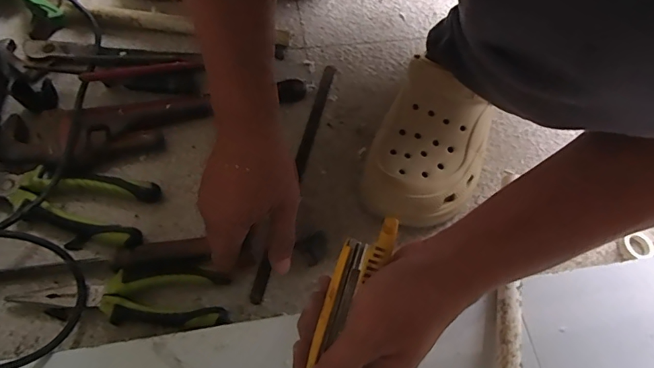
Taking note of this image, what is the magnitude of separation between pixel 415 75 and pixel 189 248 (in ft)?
0.952

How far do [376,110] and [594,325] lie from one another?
0.316 metres

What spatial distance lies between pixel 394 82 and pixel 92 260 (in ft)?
1.286

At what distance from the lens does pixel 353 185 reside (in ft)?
1.560

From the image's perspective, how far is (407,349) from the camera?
0.824 ft

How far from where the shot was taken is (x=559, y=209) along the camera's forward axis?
0.271 m

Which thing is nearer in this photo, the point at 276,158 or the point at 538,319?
the point at 276,158

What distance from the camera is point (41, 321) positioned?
386 millimetres

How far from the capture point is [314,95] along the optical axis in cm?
52.9

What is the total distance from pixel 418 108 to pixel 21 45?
1.548ft

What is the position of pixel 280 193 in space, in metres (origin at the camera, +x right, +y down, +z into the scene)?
(-0.039, 0.008, 0.363)

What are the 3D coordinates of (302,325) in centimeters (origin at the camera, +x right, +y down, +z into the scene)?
(-1.7, 9.7, 29.6)

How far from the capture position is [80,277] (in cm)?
39.1

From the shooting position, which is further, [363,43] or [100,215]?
[363,43]

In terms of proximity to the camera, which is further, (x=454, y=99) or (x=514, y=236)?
(x=454, y=99)

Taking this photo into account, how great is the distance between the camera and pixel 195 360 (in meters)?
0.353

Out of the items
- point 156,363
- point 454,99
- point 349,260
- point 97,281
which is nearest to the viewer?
point 349,260

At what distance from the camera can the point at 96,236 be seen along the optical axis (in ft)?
1.331

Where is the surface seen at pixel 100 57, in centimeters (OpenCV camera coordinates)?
(-26.4, -14.7, 50.1)

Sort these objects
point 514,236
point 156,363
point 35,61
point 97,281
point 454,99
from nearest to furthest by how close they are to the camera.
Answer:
point 514,236
point 156,363
point 97,281
point 454,99
point 35,61

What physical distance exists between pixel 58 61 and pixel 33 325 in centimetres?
30.4

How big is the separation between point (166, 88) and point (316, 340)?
0.354m

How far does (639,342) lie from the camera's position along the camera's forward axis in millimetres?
391
